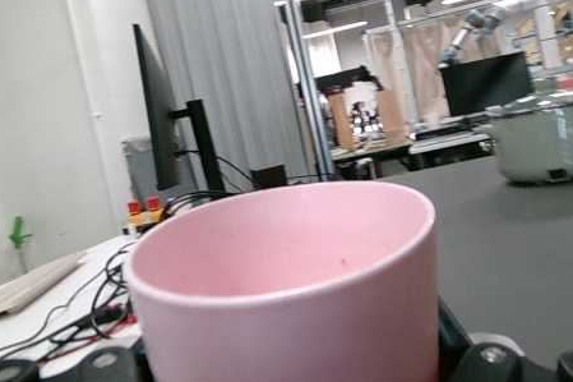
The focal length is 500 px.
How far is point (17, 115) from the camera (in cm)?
243.6
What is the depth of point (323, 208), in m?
0.147
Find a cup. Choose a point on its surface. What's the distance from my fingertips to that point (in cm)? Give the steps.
Where the fingertips would meet: at (315, 324), depth ≈ 16.4 cm
Cup: at (285, 311), depth ≈ 8.1 cm
Ahead = object depth − fingertip depth = 8.1 − 16.4 = -8.3 cm
Right of the fingertips ≈ 0.0 cm
Down from the fingertips ≈ -3.4 cm
Straight-line distance = √(ahead² + right² + down²) = √((-8.3)² + 0.0² + (-3.4)²) = 9.0 cm
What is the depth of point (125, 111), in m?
2.442
